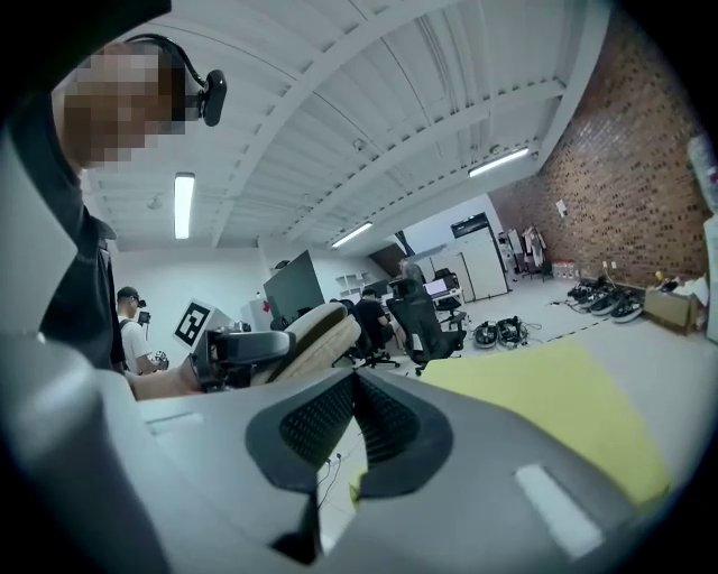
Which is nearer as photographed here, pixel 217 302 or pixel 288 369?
pixel 288 369

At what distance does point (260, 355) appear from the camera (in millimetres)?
140

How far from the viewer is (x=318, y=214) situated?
2974 mm

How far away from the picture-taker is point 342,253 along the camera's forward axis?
4953 mm

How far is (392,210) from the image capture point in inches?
148.73

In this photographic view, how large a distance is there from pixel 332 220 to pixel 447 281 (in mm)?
2713

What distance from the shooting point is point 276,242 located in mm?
3451

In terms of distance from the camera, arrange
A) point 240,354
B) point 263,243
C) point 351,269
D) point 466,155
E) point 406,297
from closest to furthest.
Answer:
1. point 240,354
2. point 406,297
3. point 466,155
4. point 263,243
5. point 351,269

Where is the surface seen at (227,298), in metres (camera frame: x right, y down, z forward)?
(-2.281, 0.266, 2.502)

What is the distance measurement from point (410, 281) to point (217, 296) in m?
3.015

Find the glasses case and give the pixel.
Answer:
(315, 342)

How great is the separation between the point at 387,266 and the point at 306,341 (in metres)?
4.904

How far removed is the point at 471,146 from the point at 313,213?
3.101 metres

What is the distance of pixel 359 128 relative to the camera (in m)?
1.539

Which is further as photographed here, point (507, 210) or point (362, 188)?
point (507, 210)

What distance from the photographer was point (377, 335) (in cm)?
213.0

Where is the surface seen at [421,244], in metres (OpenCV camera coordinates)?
(2.064, -1.271, 5.299)

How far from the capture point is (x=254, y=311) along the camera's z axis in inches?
91.58
